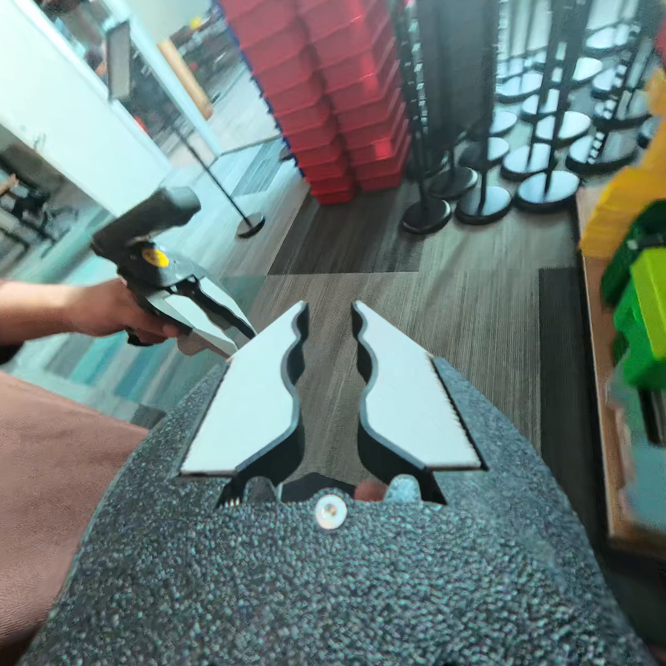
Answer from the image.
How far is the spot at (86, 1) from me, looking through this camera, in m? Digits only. 3.905
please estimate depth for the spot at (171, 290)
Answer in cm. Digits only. 29.6
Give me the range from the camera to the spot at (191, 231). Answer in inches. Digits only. 96.9
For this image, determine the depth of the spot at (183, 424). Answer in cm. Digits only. 7.2
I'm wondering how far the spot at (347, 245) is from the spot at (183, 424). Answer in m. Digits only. 1.618
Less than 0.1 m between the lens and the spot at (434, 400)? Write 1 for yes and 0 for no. 1
